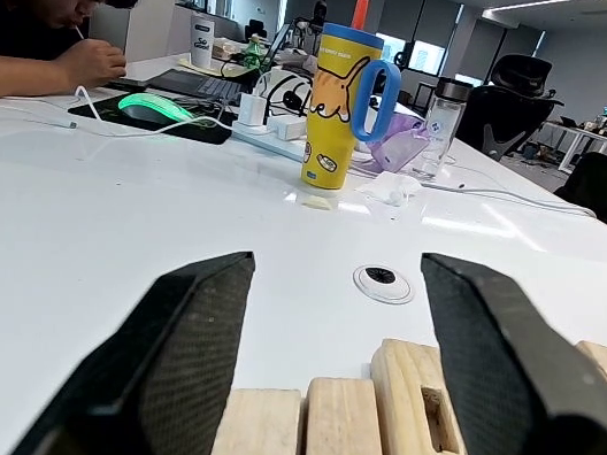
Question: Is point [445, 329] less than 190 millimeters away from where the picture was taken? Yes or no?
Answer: yes

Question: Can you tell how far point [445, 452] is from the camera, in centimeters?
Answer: about 15.8 centimeters

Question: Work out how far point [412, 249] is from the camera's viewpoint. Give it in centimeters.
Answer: about 40.2 centimeters

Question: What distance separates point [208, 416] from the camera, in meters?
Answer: about 0.072 meters

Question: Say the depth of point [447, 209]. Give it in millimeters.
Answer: about 557 millimeters

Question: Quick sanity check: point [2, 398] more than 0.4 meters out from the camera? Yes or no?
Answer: no

